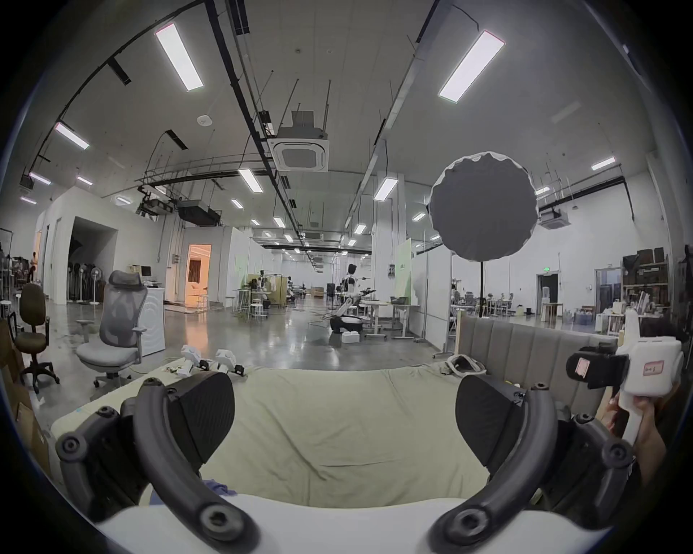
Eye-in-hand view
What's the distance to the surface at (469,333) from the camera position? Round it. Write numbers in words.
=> One hundred twenty-four centimetres
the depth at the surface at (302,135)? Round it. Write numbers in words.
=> Two hundred seventy-nine centimetres
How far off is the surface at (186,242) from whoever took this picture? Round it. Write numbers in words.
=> Six hundred eighteen centimetres
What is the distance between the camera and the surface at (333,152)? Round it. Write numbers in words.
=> Five hundred seventy-four centimetres
